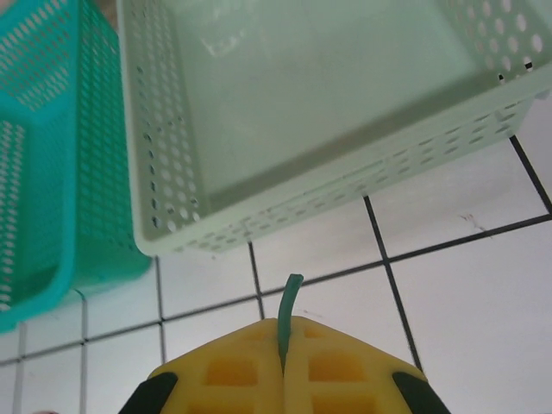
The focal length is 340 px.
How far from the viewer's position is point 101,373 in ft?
1.025

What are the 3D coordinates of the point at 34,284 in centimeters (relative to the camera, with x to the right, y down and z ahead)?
(-27.3, 8.3, 38.2)

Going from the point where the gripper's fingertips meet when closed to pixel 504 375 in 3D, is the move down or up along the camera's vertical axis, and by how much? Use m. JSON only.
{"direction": "down", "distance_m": 0.058}

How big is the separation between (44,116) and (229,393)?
1.757 ft

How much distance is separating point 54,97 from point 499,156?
51.1 cm

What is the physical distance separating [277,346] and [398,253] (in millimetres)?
177

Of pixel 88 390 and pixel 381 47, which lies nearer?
pixel 381 47

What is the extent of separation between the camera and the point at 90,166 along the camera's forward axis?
258 millimetres

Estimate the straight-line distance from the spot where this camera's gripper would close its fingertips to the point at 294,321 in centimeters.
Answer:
1.0

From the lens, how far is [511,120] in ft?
0.631

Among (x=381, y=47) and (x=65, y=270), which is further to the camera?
(x=381, y=47)

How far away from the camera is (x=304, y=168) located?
0.907 ft

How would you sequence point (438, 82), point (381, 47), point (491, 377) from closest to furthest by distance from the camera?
point (491, 377) < point (438, 82) < point (381, 47)

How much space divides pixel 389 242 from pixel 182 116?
0.225 metres

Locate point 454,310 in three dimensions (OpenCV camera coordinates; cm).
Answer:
(10.9, 6.1, 20.7)

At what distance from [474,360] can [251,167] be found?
21.2 centimetres

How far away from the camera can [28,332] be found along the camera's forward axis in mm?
372

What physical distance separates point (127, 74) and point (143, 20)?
0.093m

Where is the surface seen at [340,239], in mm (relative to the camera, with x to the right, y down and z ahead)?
(47, 21, 250)

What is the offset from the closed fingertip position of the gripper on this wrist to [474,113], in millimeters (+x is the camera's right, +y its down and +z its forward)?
(92, -80, 66)

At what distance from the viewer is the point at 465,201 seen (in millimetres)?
221

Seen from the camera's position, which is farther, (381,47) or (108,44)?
(108,44)

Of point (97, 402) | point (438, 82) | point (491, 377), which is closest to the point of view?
point (491, 377)

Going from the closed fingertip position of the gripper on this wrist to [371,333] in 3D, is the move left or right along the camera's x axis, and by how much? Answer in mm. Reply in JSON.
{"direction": "right", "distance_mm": 61}

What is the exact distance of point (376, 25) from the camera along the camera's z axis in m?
0.281

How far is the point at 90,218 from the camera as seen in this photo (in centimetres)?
24.7

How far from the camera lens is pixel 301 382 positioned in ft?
0.198
